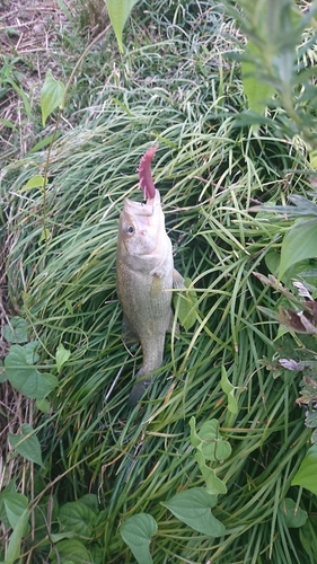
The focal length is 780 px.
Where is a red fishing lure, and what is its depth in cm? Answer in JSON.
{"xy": [147, 173], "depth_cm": 115.9}
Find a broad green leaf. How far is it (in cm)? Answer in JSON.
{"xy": [254, 81], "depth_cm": 66.9}
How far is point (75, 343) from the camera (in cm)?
127.6
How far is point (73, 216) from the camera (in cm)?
140.5
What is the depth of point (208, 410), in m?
1.158
